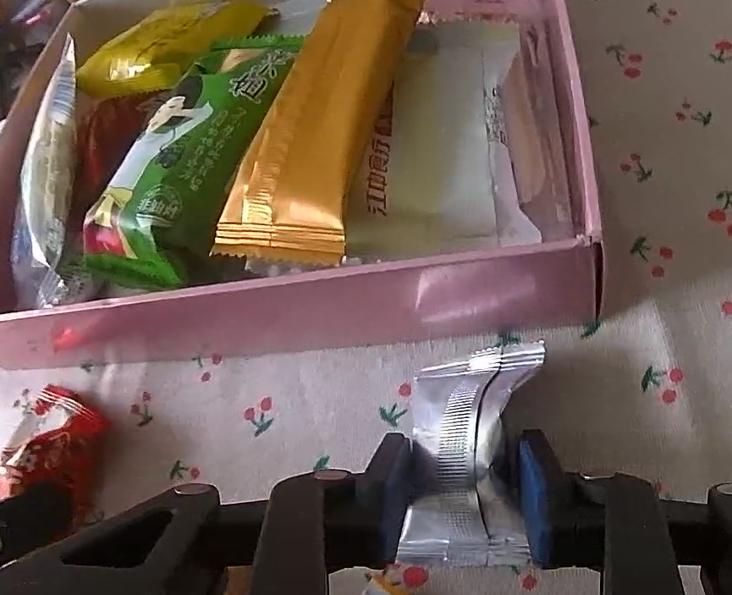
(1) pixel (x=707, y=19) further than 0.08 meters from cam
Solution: Yep.
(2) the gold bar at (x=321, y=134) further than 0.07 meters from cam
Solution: Yep.
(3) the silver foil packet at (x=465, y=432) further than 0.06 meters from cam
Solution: Yep.
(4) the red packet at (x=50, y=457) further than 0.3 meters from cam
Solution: Nope.
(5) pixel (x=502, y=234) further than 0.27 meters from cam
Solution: Nope.
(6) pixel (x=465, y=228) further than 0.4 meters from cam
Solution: Nope.
